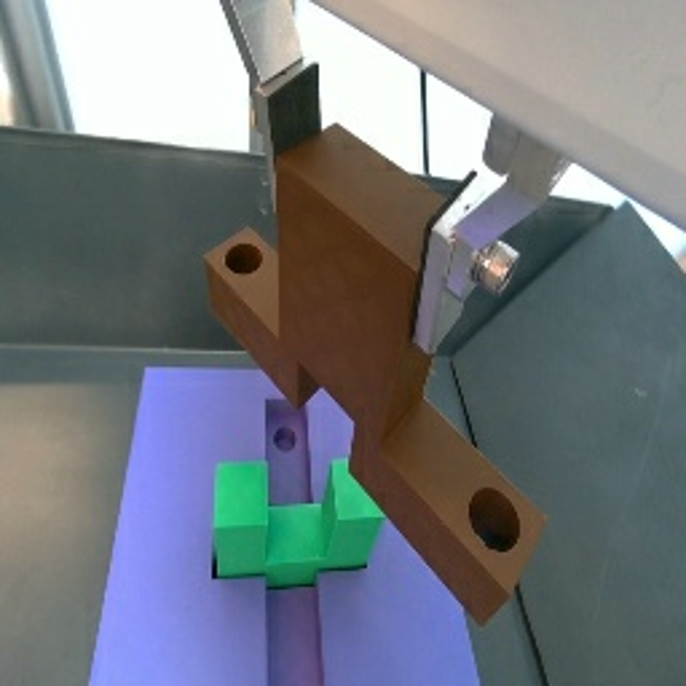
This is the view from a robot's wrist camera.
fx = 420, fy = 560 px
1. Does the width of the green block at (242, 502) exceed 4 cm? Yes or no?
No
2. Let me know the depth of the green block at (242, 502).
23.9 cm
